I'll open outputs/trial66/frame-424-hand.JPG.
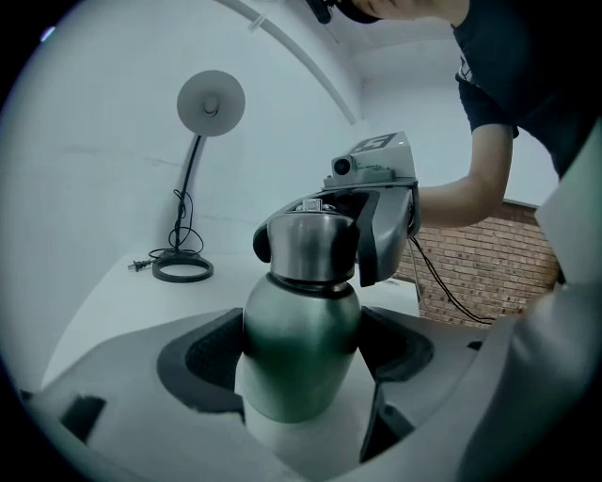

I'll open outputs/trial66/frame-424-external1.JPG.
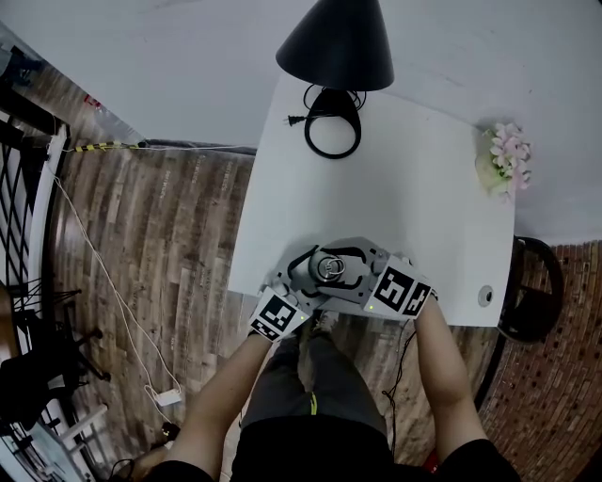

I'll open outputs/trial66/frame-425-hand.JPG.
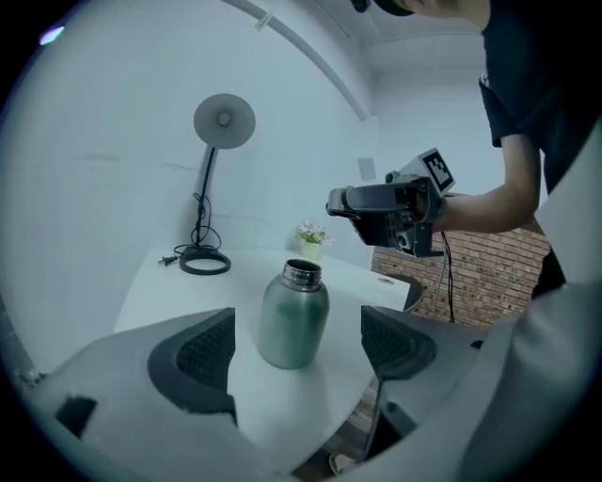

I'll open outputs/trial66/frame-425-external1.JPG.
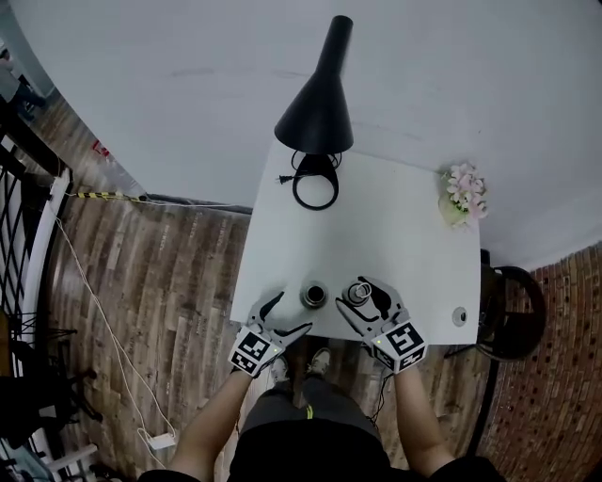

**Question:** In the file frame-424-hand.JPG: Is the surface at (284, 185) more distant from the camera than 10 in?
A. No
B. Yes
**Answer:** B. Yes

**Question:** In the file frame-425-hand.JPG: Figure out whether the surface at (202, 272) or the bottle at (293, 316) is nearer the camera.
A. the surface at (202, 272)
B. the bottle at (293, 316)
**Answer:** B. the bottle at (293, 316)

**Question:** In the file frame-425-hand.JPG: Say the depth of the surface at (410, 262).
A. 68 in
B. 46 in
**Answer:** B. 46 in

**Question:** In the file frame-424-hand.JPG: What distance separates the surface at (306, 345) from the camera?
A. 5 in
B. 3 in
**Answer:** B. 3 in

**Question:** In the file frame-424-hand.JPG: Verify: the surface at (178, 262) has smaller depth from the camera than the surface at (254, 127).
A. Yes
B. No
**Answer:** A. Yes

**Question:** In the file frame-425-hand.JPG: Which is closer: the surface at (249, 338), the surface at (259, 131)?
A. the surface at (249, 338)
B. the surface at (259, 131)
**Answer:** A. the surface at (249, 338)

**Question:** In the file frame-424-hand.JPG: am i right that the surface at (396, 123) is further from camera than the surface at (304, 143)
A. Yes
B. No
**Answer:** A. Yes

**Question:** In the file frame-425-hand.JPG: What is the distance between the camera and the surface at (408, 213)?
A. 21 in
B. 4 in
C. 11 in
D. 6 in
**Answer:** D. 6 in

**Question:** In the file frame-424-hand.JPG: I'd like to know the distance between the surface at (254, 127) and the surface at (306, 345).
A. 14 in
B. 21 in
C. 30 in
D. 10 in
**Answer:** C. 30 in

